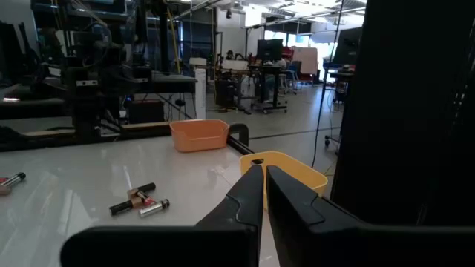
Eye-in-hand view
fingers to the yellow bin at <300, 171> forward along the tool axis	30 centimeters.
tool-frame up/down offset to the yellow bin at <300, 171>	16 centimeters down.
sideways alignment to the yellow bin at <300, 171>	10 centimeters to the right.
